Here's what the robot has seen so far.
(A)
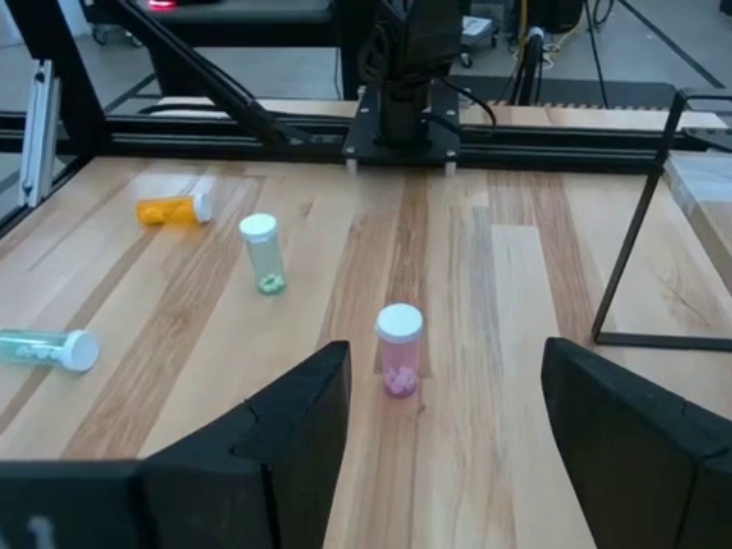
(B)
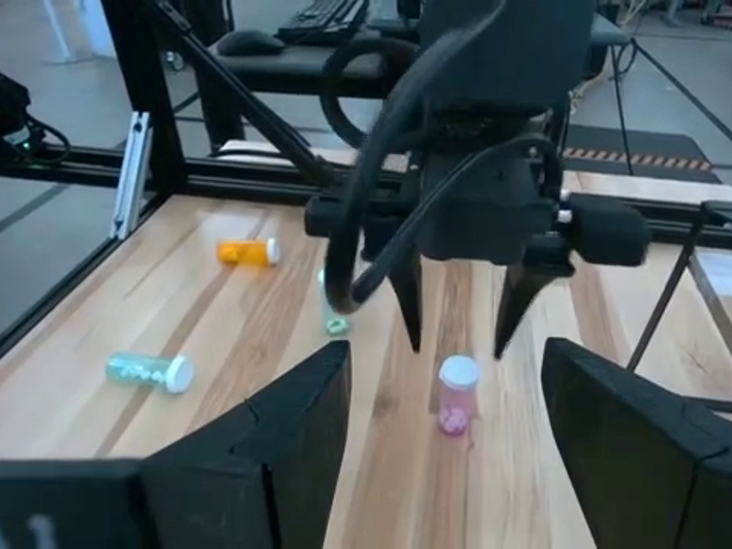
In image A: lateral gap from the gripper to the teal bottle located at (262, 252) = Left: 11.6 cm.
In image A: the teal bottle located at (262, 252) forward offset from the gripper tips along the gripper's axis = 25.5 cm.
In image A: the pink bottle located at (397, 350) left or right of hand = Left.
